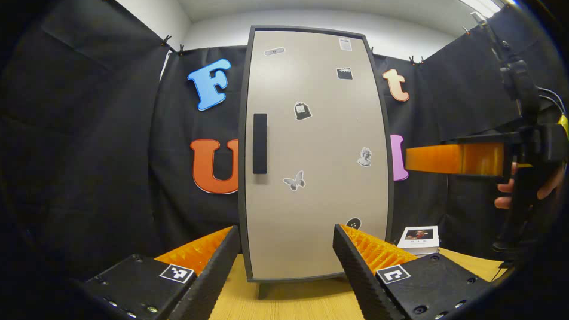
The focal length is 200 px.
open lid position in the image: Not found.
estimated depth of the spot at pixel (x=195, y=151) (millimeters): 824
